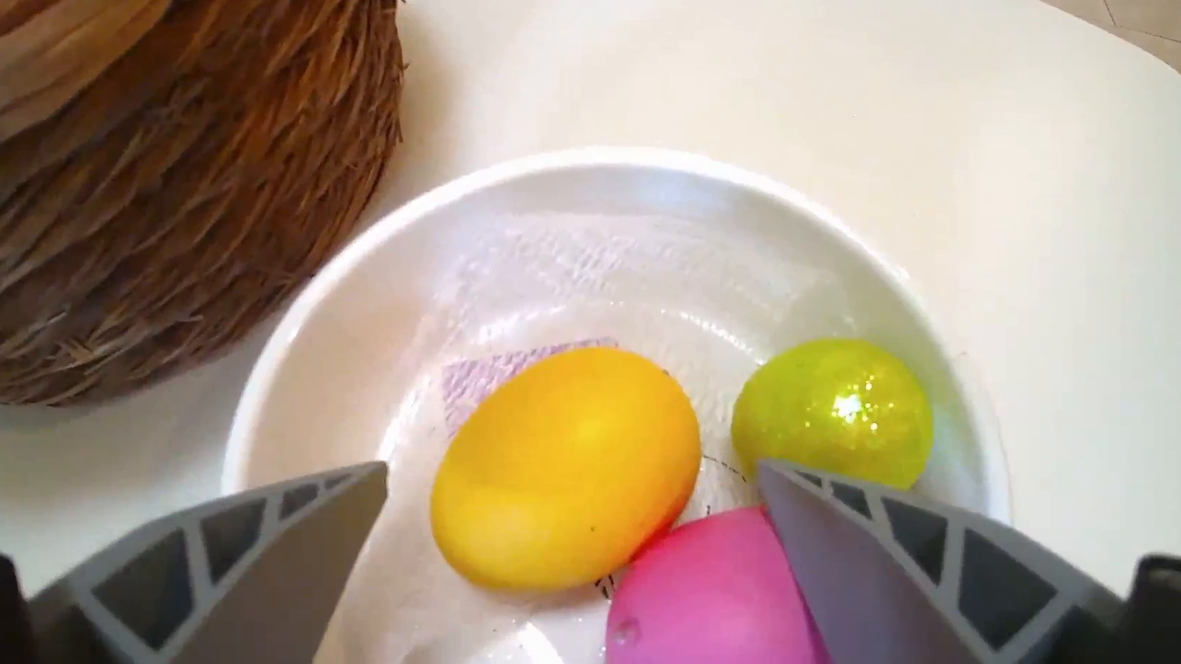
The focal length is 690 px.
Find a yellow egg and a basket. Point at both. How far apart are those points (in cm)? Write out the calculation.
Yellow egg: at (575, 459), depth ≈ 12.0 cm
Basket: at (57, 185), depth ≈ 11.4 cm
Difference in the image plane ≈ 10.5 cm
Depth difference = 12.0 − 11.4 = 0.6 cm
Straight-line distance = √(difference in the image plane² + depth difference²) = √(10.5² + 0.6²) = 10.5 cm
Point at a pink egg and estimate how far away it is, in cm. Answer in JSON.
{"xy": [714, 655], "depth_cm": 10.1}
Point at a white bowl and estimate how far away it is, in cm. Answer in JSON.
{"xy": [676, 259], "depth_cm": 16.5}
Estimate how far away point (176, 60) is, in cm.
11.8
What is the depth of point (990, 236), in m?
0.205
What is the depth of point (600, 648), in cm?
13.8
